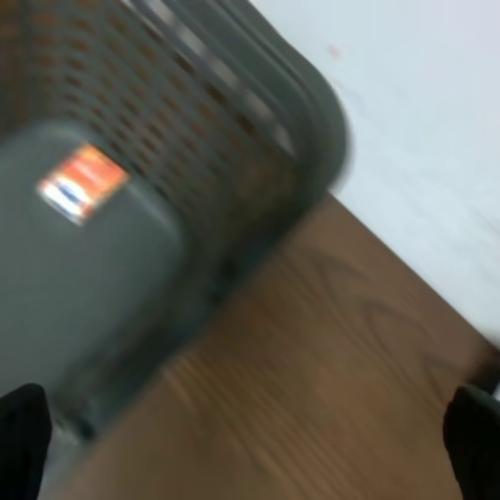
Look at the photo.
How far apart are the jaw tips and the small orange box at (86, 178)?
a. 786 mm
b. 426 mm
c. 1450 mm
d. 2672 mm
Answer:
b.
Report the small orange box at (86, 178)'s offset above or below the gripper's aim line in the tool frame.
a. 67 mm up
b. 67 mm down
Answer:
b.
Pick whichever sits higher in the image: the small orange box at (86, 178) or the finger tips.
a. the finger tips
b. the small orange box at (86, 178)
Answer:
b.
